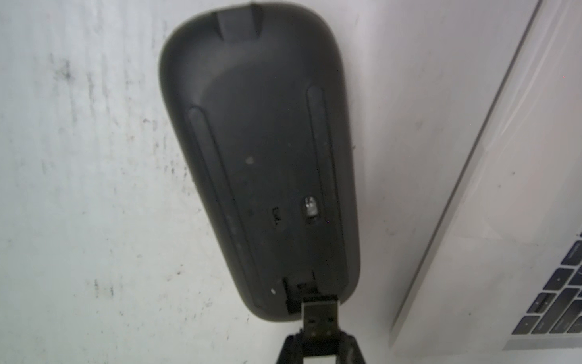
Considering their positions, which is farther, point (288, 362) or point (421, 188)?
point (421, 188)

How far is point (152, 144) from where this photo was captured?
10.1 centimetres

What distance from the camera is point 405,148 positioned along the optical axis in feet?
0.368

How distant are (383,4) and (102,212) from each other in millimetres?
125

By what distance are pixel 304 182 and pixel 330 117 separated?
0.80 inches

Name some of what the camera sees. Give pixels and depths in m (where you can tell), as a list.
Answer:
- laptop (509, 191): 0.118 m
- receiver (319, 314)

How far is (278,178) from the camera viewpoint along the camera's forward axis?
0.085 metres

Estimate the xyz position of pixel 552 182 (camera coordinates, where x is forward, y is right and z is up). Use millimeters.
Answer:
(119, 128, 0)

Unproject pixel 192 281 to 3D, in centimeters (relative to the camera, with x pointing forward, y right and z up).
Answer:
(12.6, -4.5, -4.4)

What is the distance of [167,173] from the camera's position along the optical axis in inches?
4.17

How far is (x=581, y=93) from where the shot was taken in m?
0.103

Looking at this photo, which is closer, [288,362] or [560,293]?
[288,362]

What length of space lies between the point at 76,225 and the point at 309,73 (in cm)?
10.3

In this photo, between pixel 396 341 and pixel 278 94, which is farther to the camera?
pixel 396 341

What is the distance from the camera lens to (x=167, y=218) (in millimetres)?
113

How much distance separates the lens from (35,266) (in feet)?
0.376

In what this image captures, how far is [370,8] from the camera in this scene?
0.300ft

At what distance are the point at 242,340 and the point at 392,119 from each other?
130 mm
